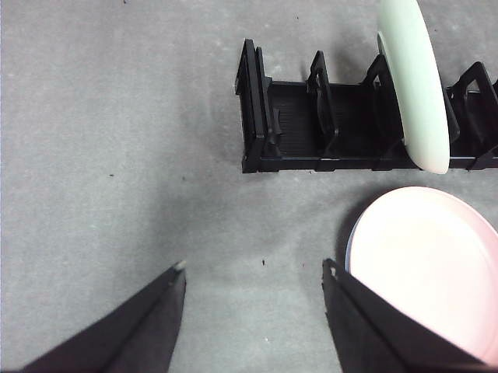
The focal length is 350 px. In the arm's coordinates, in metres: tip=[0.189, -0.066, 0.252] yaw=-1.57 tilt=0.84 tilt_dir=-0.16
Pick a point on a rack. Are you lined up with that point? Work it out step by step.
Rack: at (295, 125)
Going straight down, the gripper lands at: (211, 331)
Gap right in the picture ≈ 0.088 m
Gap up in the picture ≈ 0.231 m
Picture right, in the arm's axes = (cos(yaw), sin(yaw)) = (cos(-1.57), sin(-1.57)) = (0.001, -1.000)
Picture up, in the arm's axes = (-sin(yaw), cos(yaw)) = (1.000, 0.001)
Move = gap right · picture right + gap up · picture up = 0.088 · (0.001, -1.000) + 0.231 · (1.000, 0.001) = (0.231, -0.088) m
Goal = tip + move = (0.189, -0.066) + (0.231, -0.088) = (0.420, -0.154) m
Distance to move = √(0.231² + (-0.088)²) = 0.247 m
Lined up (within 0.02 m)? 0.247 ≥ 0.02, so no
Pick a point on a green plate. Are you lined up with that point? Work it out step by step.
Green plate: at (413, 85)
Going straight down, the gripper lands at: (211, 331)
Gap right in the picture ≈ 0.146 m
Gap up in the picture ≈ 0.178 m
Picture right, in the arm's axes = (cos(yaw), sin(yaw)) = (cos(-1.57), sin(-1.57)) = (0.001, -1.000)
Picture up, in the arm's axes = (-sin(yaw), cos(yaw)) = (1.000, 0.001)
Move = gap right · picture right + gap up · picture up = 0.146 · (0.001, -1.000) + 0.178 · (1.000, 0.001) = (0.178, -0.146) m
Goal = tip + move = (0.189, -0.066) + (0.178, -0.146) = (0.367, -0.212) m
Distance to move = √(0.178² + (-0.146)²) = 0.230 m
Lined up (within 0.02 m)? 0.230 ≥ 0.02, so no
